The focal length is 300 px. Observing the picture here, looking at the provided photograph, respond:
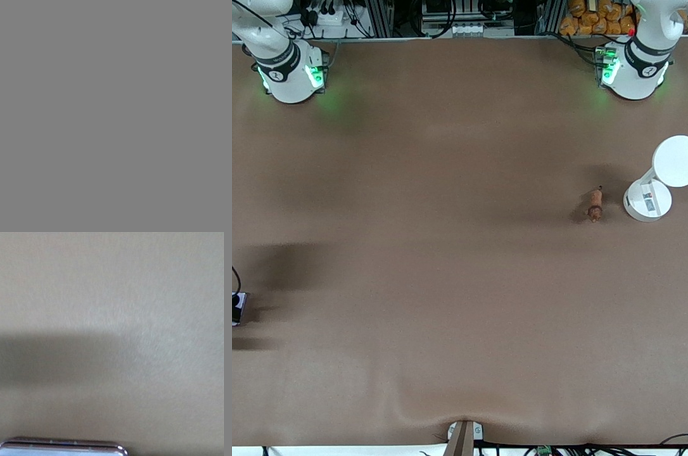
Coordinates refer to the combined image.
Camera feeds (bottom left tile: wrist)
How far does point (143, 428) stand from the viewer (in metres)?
0.174

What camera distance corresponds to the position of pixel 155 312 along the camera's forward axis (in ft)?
0.578

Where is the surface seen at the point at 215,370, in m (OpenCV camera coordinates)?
(0.060, 0.015, 0.179)

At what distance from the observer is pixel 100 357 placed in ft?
0.564

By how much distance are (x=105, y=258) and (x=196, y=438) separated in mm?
118

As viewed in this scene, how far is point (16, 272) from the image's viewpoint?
0.168 meters

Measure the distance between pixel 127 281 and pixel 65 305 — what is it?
3.9cm

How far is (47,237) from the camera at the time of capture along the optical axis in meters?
0.171

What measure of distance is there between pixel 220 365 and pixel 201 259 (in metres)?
0.063

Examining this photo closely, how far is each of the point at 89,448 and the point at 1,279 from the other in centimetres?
10.8

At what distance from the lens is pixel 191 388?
17.7cm

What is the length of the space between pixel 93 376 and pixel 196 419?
65 mm

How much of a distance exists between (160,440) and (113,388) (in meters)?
0.041

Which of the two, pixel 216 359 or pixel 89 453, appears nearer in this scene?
pixel 89 453

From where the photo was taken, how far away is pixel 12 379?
16.6cm

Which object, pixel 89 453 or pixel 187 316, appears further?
pixel 187 316

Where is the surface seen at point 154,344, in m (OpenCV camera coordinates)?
(0.024, 0.001, 0.176)

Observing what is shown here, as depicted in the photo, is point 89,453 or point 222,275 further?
point 222,275

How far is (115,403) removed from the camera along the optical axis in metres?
0.172

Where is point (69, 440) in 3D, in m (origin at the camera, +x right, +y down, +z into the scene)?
(-0.025, 0.057, 0.169)

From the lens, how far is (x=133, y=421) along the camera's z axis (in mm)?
173
